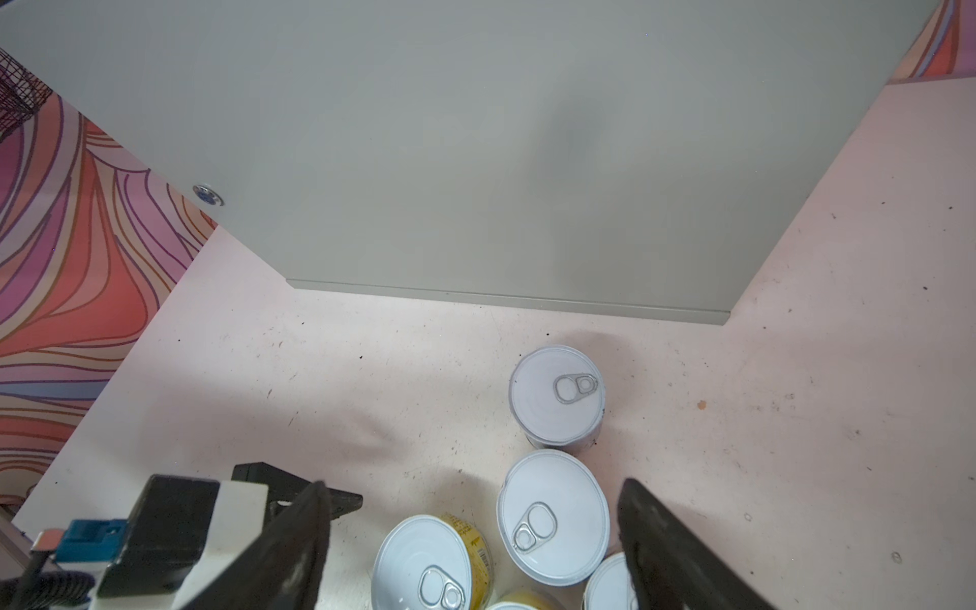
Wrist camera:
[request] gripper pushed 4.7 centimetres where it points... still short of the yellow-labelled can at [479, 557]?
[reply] Yes
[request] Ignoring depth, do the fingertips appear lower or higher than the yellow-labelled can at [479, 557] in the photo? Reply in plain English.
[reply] In the photo, the fingertips appear higher than the yellow-labelled can at [479, 557].
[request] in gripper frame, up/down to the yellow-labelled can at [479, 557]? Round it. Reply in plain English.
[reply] Approximately 19 centimetres down.
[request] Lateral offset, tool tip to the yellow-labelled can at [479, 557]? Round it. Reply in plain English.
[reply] Approximately 1 centimetre to the right.
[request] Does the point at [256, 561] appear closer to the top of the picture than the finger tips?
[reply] No.
